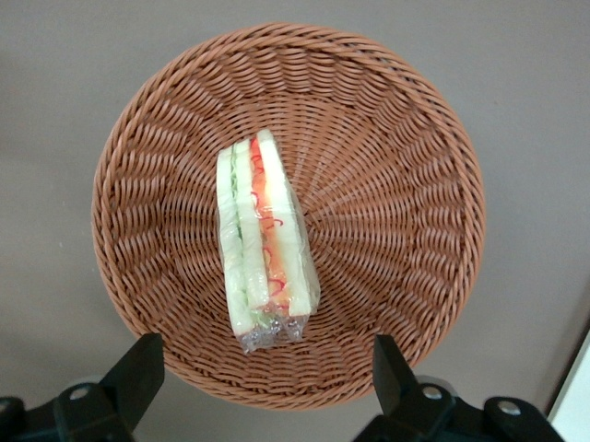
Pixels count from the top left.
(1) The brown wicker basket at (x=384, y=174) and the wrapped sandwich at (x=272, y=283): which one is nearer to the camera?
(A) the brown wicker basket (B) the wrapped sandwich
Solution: (B)
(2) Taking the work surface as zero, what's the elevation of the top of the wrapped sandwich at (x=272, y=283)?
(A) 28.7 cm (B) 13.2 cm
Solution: (B)
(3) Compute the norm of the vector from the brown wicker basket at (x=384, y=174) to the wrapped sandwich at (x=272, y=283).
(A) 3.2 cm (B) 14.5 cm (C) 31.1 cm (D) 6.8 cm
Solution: (B)
